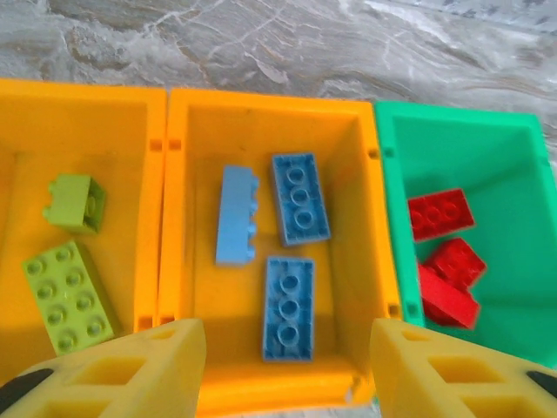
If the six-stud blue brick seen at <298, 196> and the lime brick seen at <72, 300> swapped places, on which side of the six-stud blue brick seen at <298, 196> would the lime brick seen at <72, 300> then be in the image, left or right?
right
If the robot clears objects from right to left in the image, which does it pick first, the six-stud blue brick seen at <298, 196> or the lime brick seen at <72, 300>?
the six-stud blue brick
